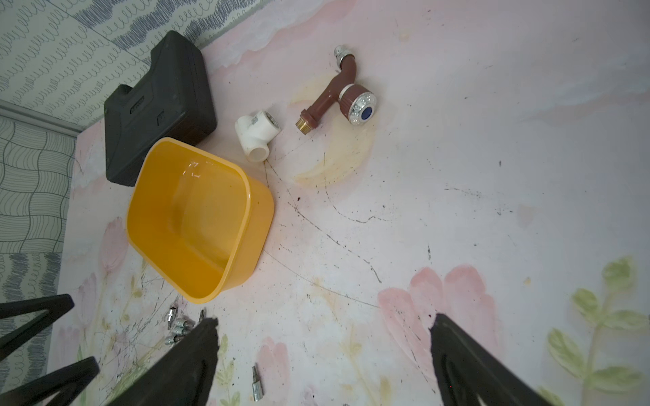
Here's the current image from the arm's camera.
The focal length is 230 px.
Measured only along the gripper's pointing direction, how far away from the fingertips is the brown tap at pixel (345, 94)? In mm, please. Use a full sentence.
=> To be level with the brown tap at pixel (345, 94), the gripper must still advance 223 mm.
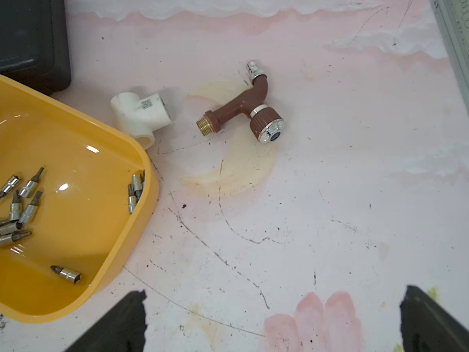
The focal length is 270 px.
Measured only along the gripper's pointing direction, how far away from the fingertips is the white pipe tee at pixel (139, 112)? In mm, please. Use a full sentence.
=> To be level with the white pipe tee at pixel (139, 112), the gripper must still advance 232 mm.
